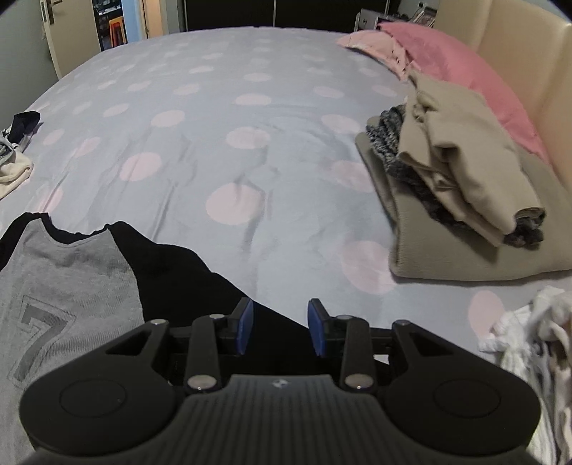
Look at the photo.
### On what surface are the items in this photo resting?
They are resting on a bed covered with a pale sheet patterned with pink dots.

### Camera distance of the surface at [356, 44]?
Depth: 0.793m.

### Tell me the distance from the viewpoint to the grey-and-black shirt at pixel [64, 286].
It's roughly 0.232m from the lens.

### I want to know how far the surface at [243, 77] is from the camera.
I'd say 0.575m.

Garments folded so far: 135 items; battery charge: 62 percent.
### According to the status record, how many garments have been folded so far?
135 items

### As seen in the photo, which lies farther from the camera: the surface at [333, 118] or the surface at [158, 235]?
That would be the surface at [333, 118].

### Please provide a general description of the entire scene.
A bed with a pale, pink-dotted sheet fills most of the view, and a grey and black garment is spread out at the lower left. Folded fabric items are stacked on the right, with pink fabric behind them and more cloth at the lower right edge. The black gripper is visible along the bottom of the photo.

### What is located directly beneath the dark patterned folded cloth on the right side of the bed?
A larger beige folded fabric item

